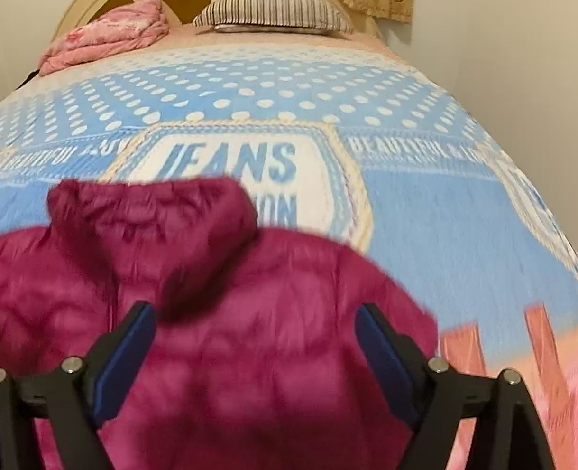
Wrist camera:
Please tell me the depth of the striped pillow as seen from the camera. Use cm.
91.1
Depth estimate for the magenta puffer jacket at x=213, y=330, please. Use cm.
18.0
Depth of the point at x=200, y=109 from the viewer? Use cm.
44.4
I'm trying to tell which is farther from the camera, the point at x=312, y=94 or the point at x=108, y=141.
point at x=312, y=94
